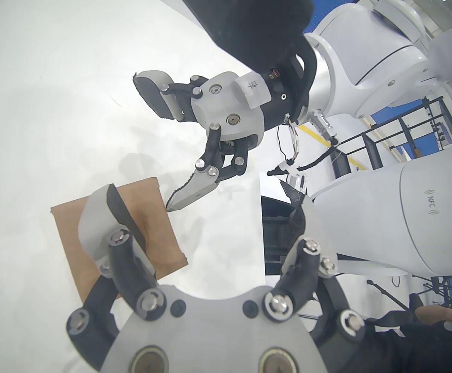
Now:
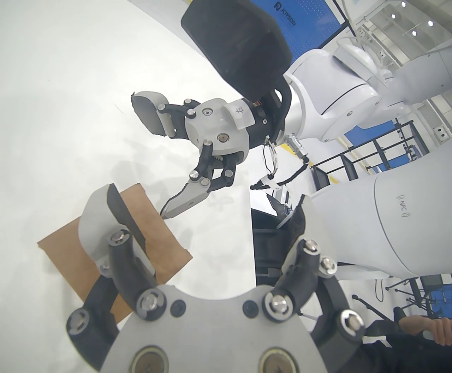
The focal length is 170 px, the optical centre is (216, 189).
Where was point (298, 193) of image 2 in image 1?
[314, 176]
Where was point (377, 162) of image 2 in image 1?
[402, 141]
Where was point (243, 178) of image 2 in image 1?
[253, 167]
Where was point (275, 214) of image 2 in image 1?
[289, 201]
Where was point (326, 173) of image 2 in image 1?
[346, 155]
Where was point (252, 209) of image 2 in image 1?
[262, 197]
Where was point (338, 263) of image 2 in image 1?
[354, 258]
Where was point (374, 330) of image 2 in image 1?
[388, 319]
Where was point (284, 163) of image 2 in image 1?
[300, 145]
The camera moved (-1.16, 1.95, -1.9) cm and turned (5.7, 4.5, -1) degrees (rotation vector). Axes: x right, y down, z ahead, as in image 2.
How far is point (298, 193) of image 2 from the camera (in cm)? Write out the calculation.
Match in image 1: (314, 176)
Lens distortion: small
Corrected for the turn = (314, 176) rotated by (-5.7, -4.5, 1) degrees = (297, 195)
Parallax in y = 195 - 193 = 2 px, too small to triangulate
Depth by eye ~ 181.1 cm
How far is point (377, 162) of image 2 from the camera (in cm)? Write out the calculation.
Match in image 1: (402, 141)
Lens distortion: too large to triangulate
Depth by eye ~ 373.4 cm
